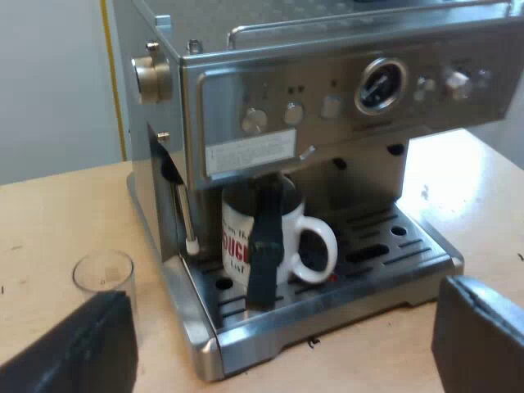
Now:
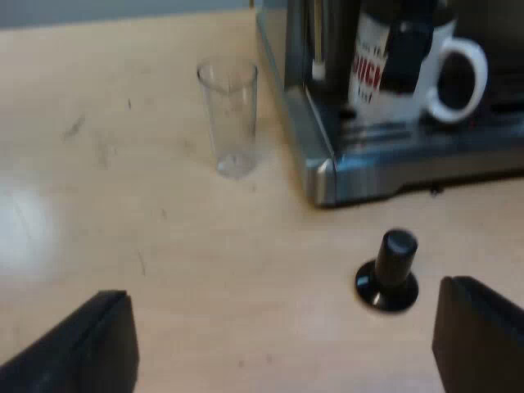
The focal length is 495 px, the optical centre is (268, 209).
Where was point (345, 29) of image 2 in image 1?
[212, 210]
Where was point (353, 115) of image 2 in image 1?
[230, 285]
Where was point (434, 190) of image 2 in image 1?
[311, 342]
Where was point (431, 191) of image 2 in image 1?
[309, 344]
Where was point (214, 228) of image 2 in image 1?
out of view
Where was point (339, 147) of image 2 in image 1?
[221, 321]
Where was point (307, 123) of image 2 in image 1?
[188, 297]
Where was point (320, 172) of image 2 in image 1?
[205, 352]
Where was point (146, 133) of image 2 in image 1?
[22, 323]
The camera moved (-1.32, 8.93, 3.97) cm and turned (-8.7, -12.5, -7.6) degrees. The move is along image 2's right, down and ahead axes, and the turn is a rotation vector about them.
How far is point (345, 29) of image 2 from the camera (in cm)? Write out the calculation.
Same point in image 1: (212, 210)
Lens distortion: small
With the camera's turn undone = (212, 210) rotated by (8.7, 12.5, 7.6) degrees = (326, 134)
Shift in y = 134 - 29 = 105 px
Pixels from centre = 134 - 209 = -75 px
Depth = (focal length · move down - pixels from centre · move ahead) / shift = (495 · 8.93 - (-75) · 3.97) / 105 = (4420.35 - (-297.75)) / 105 = 4718.1 / 105 = 44.9 cm
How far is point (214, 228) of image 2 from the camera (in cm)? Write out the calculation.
Same point in image 1: out of view, so can't triangulate
Estimated depth ≈ 44.9 cm
